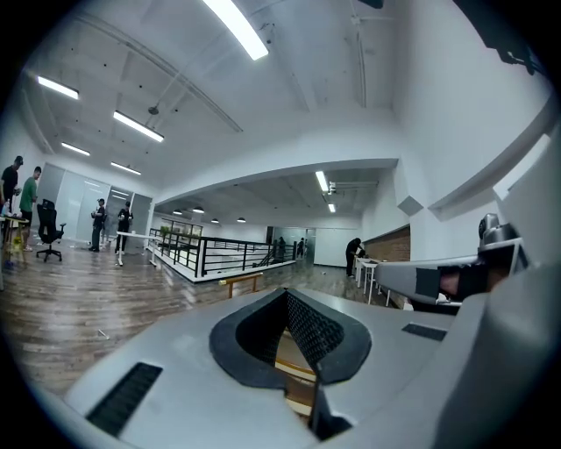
estimated depth of pixel [170, 265]: 290 cm
distance between pixel [349, 170] and pixel [202, 140]: 402 cm
distance from camera to pixel [202, 140]: 292 cm
pixel [392, 301] camera distance: 183 cm
pixel [252, 124] depth estimate: 234 cm
